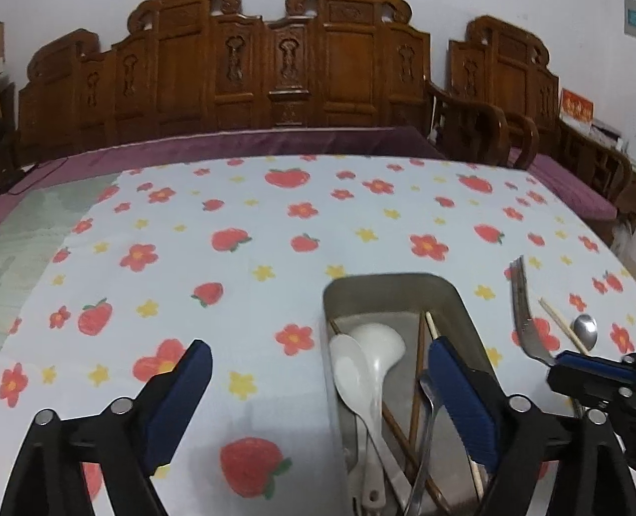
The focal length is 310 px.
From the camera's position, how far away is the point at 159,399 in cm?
7.6

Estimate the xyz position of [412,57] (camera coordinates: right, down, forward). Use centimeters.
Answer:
(39.5, -84.4, 104.5)

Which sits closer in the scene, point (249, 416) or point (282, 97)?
point (249, 416)

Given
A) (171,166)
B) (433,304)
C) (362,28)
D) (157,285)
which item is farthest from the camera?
(362,28)

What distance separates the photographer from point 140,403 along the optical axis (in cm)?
7.2

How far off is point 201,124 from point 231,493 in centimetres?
125.4

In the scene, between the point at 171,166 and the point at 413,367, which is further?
the point at 171,166

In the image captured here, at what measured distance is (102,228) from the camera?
16.05 inches

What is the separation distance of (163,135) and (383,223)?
111.4 centimetres

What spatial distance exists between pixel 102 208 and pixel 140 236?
0.162 meters

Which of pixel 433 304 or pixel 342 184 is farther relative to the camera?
pixel 342 184

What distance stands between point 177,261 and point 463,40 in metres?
1.465

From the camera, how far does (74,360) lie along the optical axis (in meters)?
0.230

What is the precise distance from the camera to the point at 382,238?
40.1 cm

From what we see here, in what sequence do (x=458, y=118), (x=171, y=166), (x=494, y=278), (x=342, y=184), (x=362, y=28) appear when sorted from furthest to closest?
(x=362, y=28) > (x=458, y=118) > (x=171, y=166) > (x=342, y=184) > (x=494, y=278)

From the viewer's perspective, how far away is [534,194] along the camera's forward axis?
55.9cm

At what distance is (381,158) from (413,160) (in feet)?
0.244

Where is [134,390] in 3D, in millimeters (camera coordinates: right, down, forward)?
(-165, 118, 220)

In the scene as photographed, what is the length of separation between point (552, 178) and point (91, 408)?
1389 mm

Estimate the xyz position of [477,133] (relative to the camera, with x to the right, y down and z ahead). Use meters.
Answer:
(0.487, -0.381, 0.791)

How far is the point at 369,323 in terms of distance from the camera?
0.883 ft

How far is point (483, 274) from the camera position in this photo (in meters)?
0.352

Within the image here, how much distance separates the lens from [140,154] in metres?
0.954
